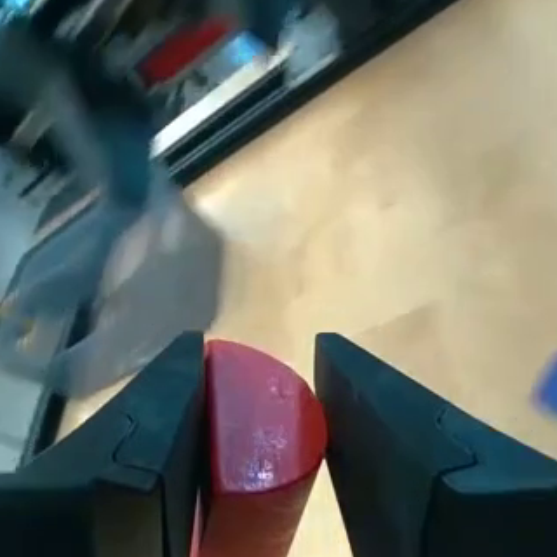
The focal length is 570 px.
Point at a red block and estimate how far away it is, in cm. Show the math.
Position in the image: (260, 423)
Opposite edges: (208, 455), (321, 463)
Size in pixels = sqrt((321 - 208)^2 + (463 - 455)^2) = 113 px
True size ≈ 1.8 cm
Depth = focal length * true size / size in pixels = 570 * 1.8 / 113 = 9.1 cm
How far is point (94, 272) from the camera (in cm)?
62.3
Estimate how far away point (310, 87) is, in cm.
52.7
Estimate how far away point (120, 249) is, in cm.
63.0
